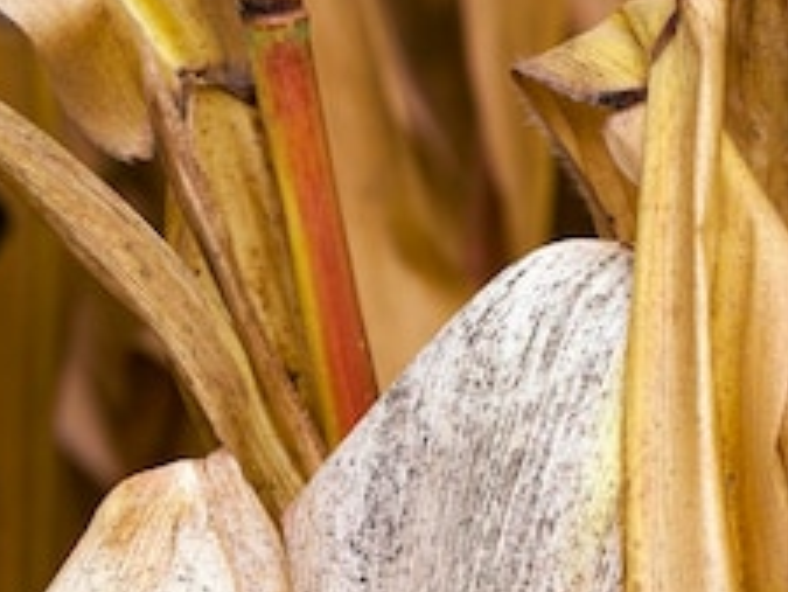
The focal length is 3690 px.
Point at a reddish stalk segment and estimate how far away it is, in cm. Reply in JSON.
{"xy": [313, 218], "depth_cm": 84.4}
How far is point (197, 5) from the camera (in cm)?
86.8
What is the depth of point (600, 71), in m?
0.799
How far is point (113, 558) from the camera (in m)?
0.777
